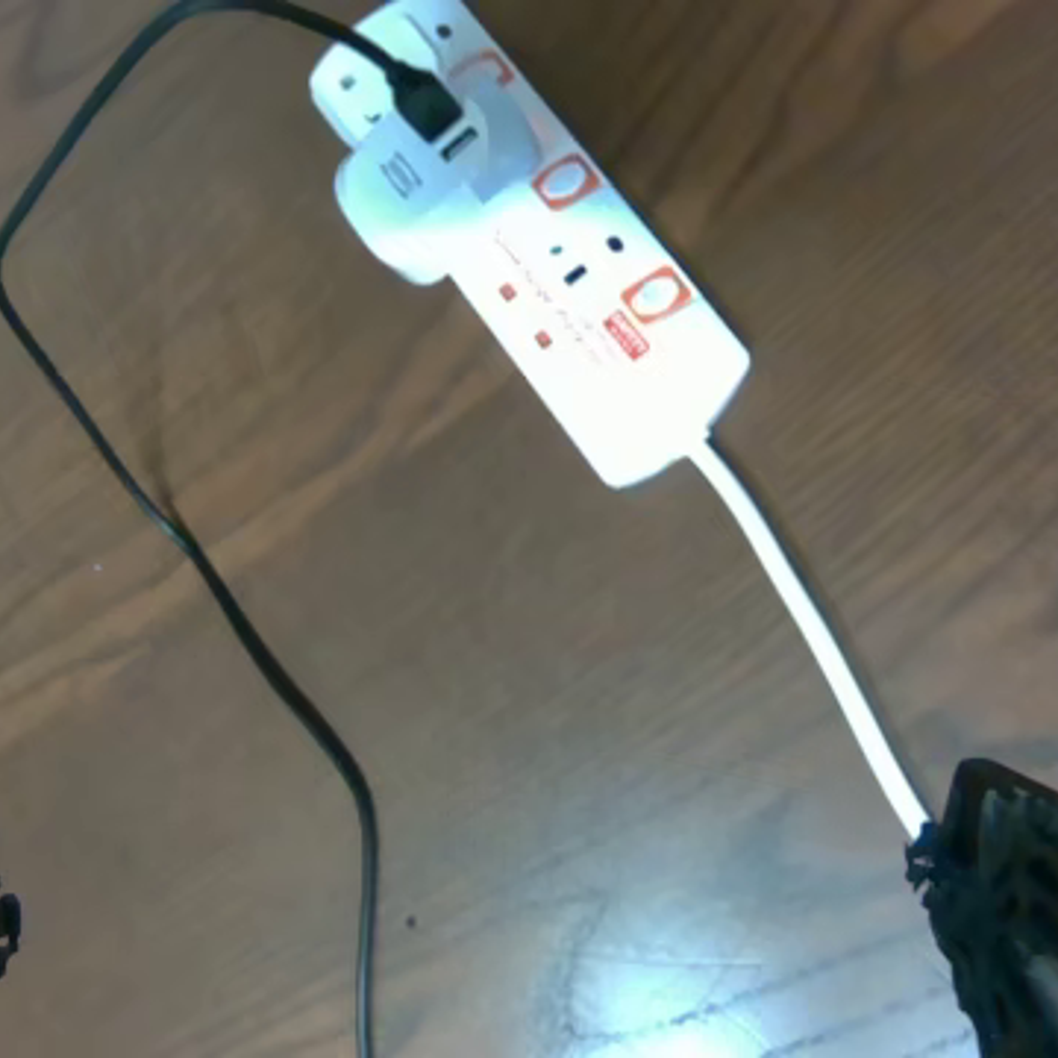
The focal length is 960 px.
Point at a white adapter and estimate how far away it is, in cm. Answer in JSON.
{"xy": [486, 207], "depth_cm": 32.4}
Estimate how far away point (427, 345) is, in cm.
37.8
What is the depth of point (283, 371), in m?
0.397
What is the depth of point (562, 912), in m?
0.352
